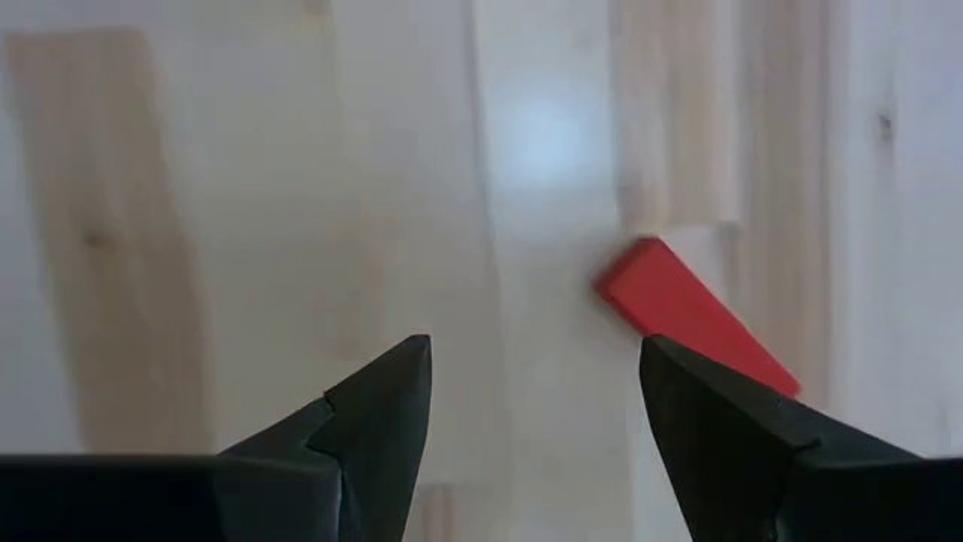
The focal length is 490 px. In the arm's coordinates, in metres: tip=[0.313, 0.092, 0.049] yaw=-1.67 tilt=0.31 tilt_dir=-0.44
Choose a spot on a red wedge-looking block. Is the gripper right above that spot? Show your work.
Red wedge-looking block: pixel (692, 319)
Spot straight below the gripper: (501, 318)
Error right in the picture ~ 0.060 m
Error up in the picture ~ 0.001 m
Picture right, in the arm's axes = (cos(yaw), sin(yaw)) = (cos(-1.67), sin(-1.67)) = (-0.099, -0.995)
Picture up, in the arm's axes = (-sin(yaw), cos(yaw)) = (0.995, -0.099)
Move = error right * picture right + error up * picture up = 0.060 * (-0.099, -0.995) + 0.001 * (0.995, -0.099) = (-0.005, -0.060) m
Target = tip + move = (0.313, 0.092) + (-0.005, -0.060) = (0.308, 0.032) m
Length of the move = sqrt((-0.005)**2 + (-0.060)**2) = 0.060 m
Lined up (within 0.02 m)? 0.060 >= 0.02, so no
